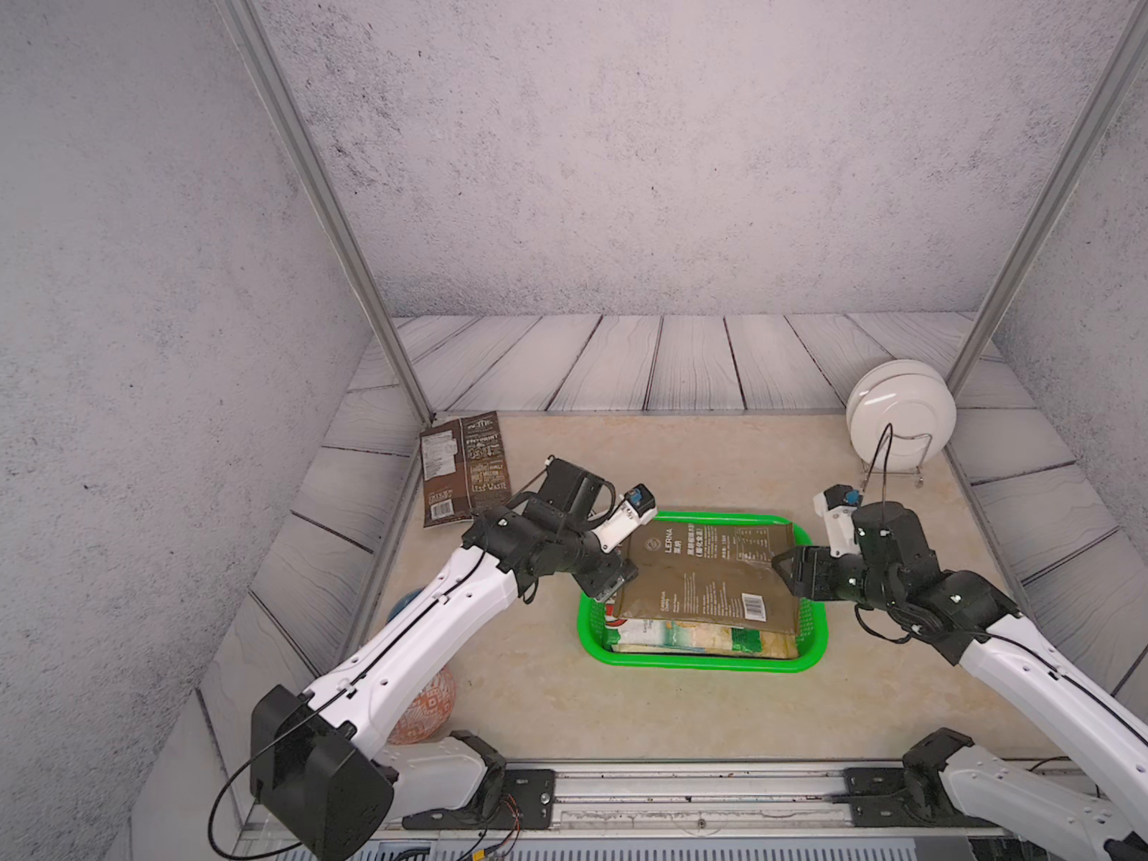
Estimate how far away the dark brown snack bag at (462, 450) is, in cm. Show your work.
Opposite edges: (421, 458), (502, 443)
Actual size ≈ 16.8 cm
Apparent size = √((502 − 421)² + (458 − 443)²) = 82 px
Focal length ≈ 540 px
Depth = focal length × actual size ÷ apparent size = 540 × 16.8 ÷ 82 = 110.6 cm
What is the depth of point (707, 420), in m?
1.226
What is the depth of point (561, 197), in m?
0.909
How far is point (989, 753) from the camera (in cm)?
62.9
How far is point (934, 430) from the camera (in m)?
1.030
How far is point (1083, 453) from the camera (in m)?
0.860
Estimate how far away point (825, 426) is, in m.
1.223
